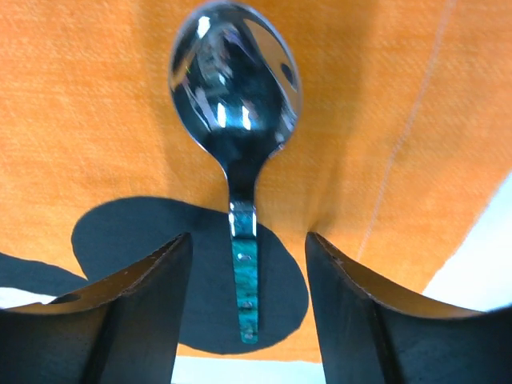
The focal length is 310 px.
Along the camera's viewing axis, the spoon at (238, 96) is 0.088 m out.
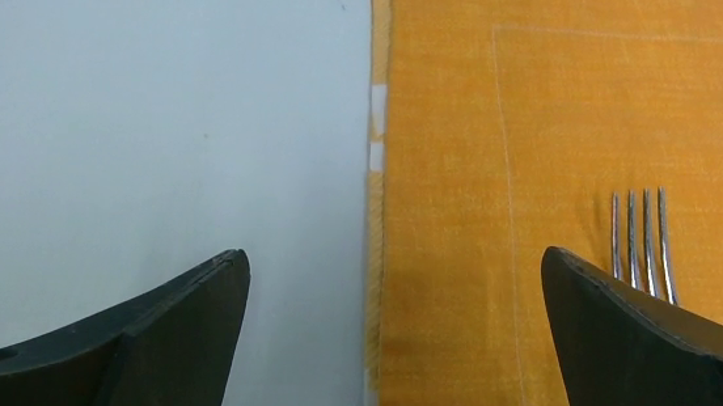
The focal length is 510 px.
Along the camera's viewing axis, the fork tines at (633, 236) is 0.192 m out.
